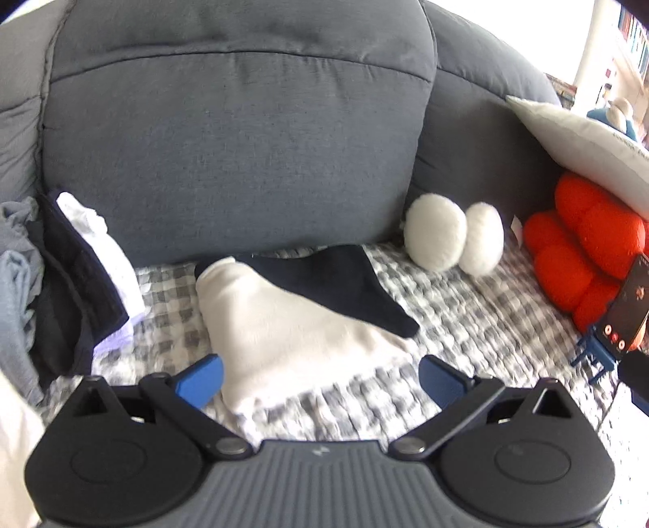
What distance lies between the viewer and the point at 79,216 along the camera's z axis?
24.2cm

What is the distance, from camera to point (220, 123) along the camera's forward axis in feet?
0.92

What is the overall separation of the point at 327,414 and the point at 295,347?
7.4 centimetres

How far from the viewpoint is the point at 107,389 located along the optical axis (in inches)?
2.86

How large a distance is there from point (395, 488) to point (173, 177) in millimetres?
333

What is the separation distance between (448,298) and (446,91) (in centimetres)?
34.0

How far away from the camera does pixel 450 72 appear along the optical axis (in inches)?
15.32

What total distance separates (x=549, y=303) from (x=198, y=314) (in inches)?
21.40

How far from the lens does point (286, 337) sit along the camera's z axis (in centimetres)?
24.8

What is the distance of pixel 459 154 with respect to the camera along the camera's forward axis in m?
0.44

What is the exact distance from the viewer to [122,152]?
0.26 meters

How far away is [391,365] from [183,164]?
0.31 meters

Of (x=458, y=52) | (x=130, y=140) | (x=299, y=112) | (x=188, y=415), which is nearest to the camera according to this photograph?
(x=188, y=415)

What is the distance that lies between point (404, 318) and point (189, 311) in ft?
0.74

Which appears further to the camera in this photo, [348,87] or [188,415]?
[348,87]

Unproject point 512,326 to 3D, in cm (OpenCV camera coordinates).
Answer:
(28.0, 5.9, 37.5)

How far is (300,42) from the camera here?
0.28 metres

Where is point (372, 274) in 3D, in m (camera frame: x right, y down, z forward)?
(0.056, -0.012, 0.321)

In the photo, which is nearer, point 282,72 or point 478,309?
point 282,72

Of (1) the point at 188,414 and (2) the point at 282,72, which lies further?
(2) the point at 282,72

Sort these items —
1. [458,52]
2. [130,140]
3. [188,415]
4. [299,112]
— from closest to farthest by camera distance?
[188,415]
[130,140]
[299,112]
[458,52]

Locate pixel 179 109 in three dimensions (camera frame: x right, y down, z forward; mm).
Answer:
(-151, -190, 261)

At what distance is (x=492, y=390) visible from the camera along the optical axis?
8.0cm
